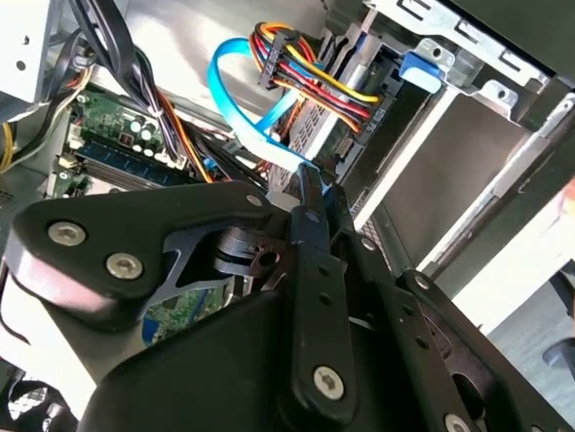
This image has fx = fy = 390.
Which is farther out, the spot at (x=270, y=215) or the spot at (x=360, y=327)? The spot at (x=270, y=215)
From where the camera stands, is the spot at (x=59, y=210) or the spot at (x=73, y=150) closer? The spot at (x=59, y=210)
Could you check which is nearer to the camera, the spot at (x=541, y=378) or the spot at (x=288, y=261)? The spot at (x=288, y=261)
